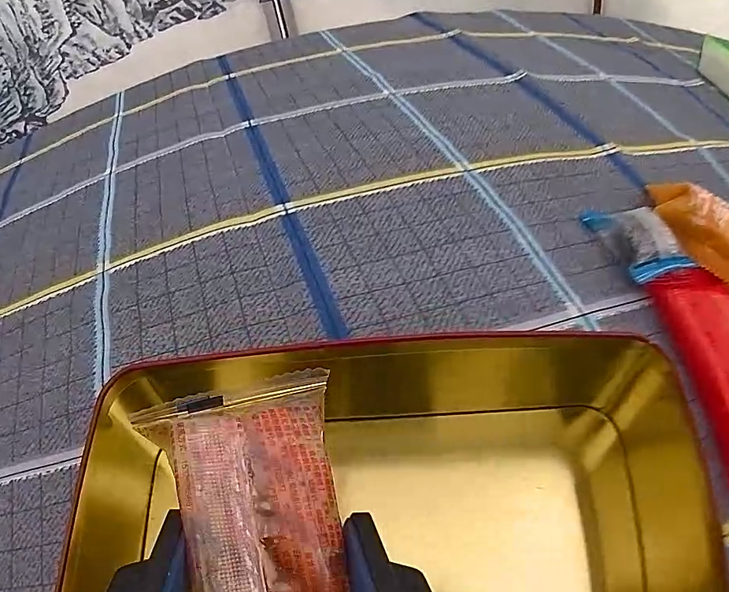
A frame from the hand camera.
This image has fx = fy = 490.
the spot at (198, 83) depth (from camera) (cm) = 39.3
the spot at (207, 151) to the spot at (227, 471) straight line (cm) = 25.6
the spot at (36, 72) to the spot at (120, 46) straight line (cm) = 10.7
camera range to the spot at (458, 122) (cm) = 30.7
